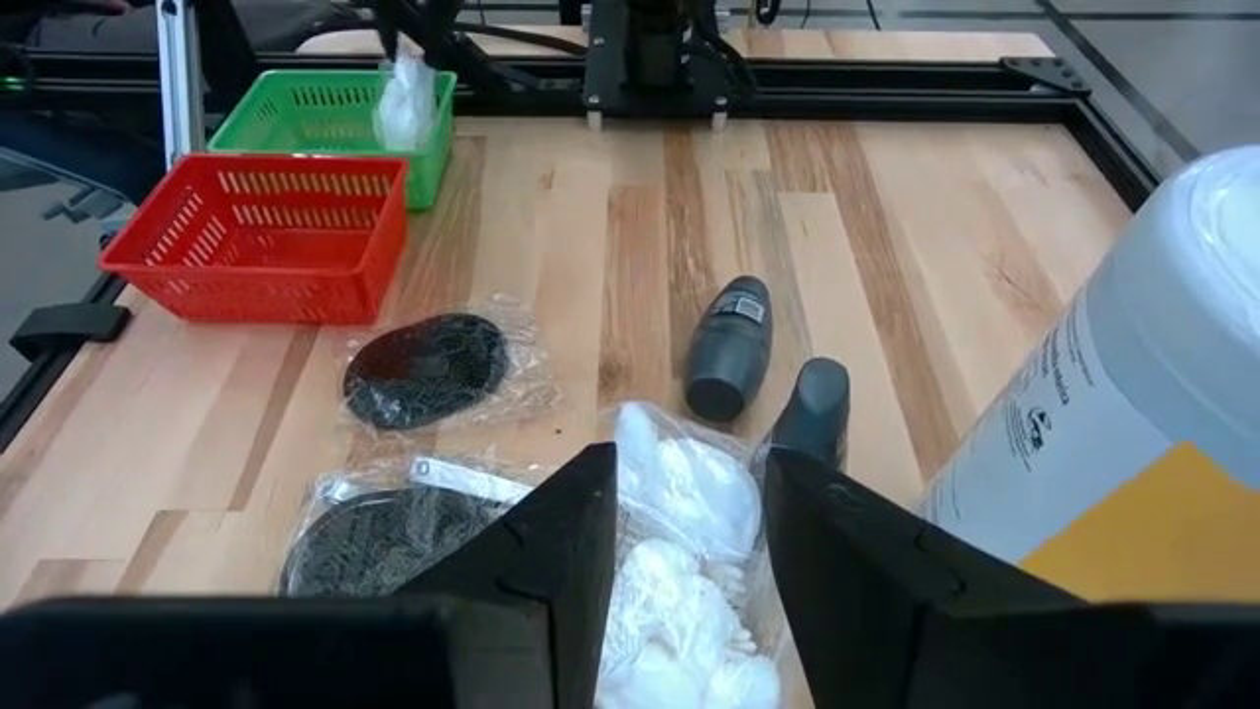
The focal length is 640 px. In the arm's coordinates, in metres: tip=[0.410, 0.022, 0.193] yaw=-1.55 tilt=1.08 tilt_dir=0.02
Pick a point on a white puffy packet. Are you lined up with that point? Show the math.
White puffy packet: at (404, 117)
Where the gripper would land if lowered straight down: below the picture
Error right in the picture ≈ -0.178 m
Error up in the picture ≈ 0.377 m
Picture right, in the arm's axes = (cos(yaw), sin(yaw)) = (cos(-1.55), sin(-1.55)) = (0.021, -1.000)
Picture up, in the arm's axes = (-sin(yaw), cos(yaw)) = (1.000, 0.021)
Move = error right * picture right + error up * picture up = -0.178 * (0.021, -1.000) + 0.377 * (1.000, 0.021) = (0.373, 0.186) m
Goal = tip + move = (0.410, 0.022) + (0.373, 0.186) = (0.783, 0.208) m
Length of the move = sqrt(0.373^2 + 0.186^2) = 0.417 m
Lined up (within 0.02 m)? 0.417 >= 0.02, so no
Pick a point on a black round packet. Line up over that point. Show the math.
Black round packet: at (426, 371)
Where the gripper would land if lowered straight down: below the picture
Error right in the picture ≈ -0.132 m
Error up in the picture ≈ 0.184 m
Picture right, in the arm's axes = (cos(yaw), sin(yaw)) = (cos(-1.55), sin(-1.55)) = (0.021, -1.000)
Picture up, in the arm's axes = (-sin(yaw), cos(yaw)) = (1.000, 0.021)
Move = error right * picture right + error up * picture up = -0.132 * (0.021, -1.000) + 0.184 * (1.000, 0.021) = (0.181, 0.136) m
Goal = tip + move = (0.410, 0.022) + (0.181, 0.136) = (0.591, 0.158) m
Length of the move = sqrt(0.181^2 + 0.136^2) = 0.226 m
Lined up before the move (within 0.02 m)? 0.226 >= 0.02, so no
